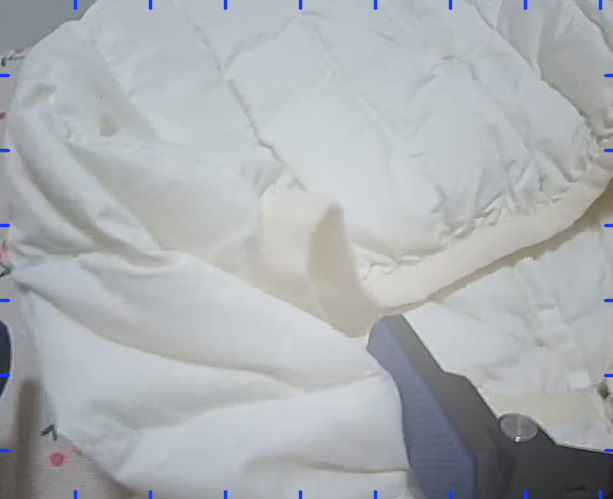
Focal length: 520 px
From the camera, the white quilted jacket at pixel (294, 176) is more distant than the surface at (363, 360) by 2.4 centimetres.
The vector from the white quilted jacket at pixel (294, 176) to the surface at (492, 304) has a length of 6.7 centimetres.
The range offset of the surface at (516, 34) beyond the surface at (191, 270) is 7.4 centimetres.
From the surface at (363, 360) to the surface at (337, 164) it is 5.3 centimetres.
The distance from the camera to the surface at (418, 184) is 13.7 centimetres.
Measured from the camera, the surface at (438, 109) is 15.0 centimetres away.
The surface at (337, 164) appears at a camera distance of 13.5 centimetres.
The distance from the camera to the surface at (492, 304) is 14.2 centimetres.
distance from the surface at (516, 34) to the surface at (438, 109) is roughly 6.0 centimetres
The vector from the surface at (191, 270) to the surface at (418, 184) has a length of 6.7 centimetres.
